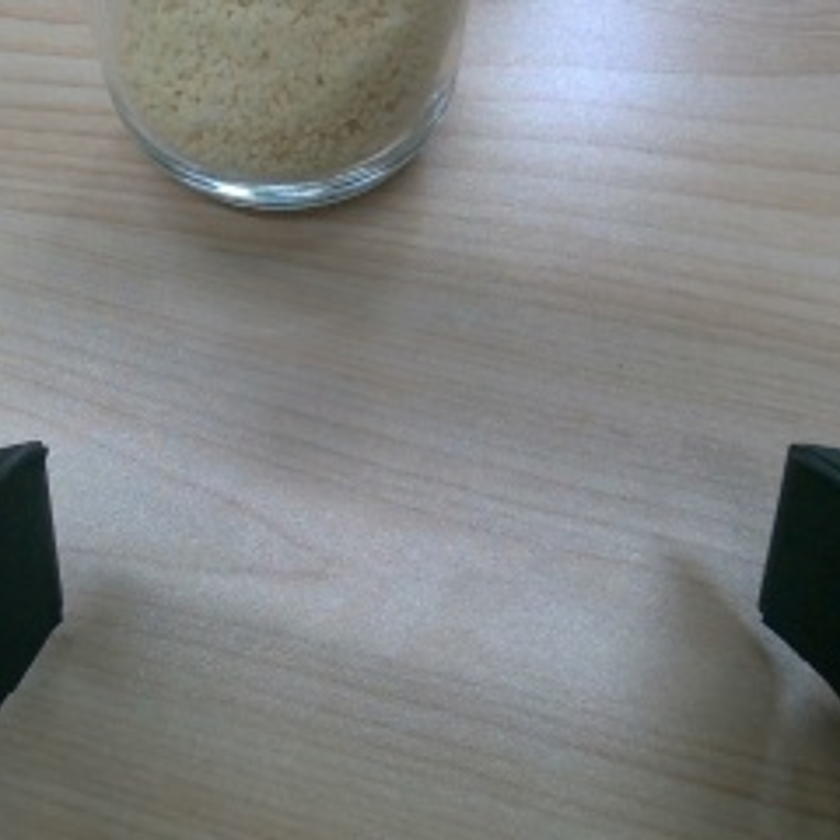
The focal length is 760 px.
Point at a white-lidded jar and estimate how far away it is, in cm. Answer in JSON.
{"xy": [281, 96], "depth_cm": 10.8}
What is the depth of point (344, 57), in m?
0.11
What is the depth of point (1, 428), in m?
0.11
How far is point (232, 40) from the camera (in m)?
0.11
